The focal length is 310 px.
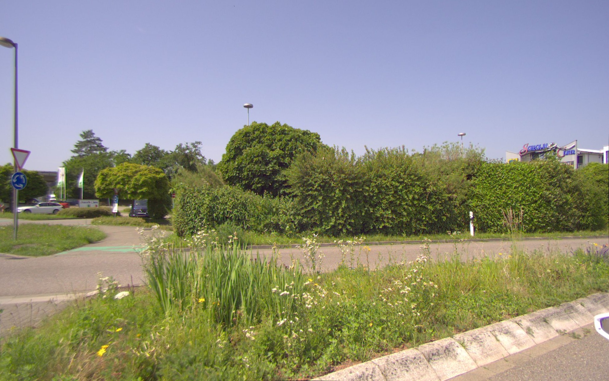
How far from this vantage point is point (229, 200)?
11.7 meters

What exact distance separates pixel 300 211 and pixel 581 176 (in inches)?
688

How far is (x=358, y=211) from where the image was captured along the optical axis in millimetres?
12627

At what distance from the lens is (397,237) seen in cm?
1211

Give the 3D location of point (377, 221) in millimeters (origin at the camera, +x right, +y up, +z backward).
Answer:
(2816, -1099, -12447)

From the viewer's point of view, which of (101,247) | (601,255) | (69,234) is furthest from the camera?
(69,234)

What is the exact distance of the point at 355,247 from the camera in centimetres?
1016

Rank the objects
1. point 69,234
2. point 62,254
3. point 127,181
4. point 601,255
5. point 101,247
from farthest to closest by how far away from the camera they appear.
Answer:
point 127,181 → point 69,234 → point 101,247 → point 62,254 → point 601,255

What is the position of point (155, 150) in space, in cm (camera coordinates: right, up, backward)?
(-3883, 1027, -7997)

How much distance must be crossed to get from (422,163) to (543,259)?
802 cm

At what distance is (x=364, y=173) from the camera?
1234cm

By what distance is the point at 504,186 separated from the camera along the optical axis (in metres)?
15.0

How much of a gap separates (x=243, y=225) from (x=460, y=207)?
9.73m

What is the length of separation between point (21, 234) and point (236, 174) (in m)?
8.08

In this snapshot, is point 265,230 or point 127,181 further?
point 127,181

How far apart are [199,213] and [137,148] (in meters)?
76.4

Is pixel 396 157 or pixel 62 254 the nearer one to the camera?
pixel 62 254

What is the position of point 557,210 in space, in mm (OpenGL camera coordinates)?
(12792, -842, -15950)

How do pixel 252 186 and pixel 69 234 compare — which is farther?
pixel 252 186

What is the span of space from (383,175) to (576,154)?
261ft

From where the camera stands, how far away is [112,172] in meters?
22.3

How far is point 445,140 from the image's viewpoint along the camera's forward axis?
16.5 meters

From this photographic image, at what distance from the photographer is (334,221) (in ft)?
39.2
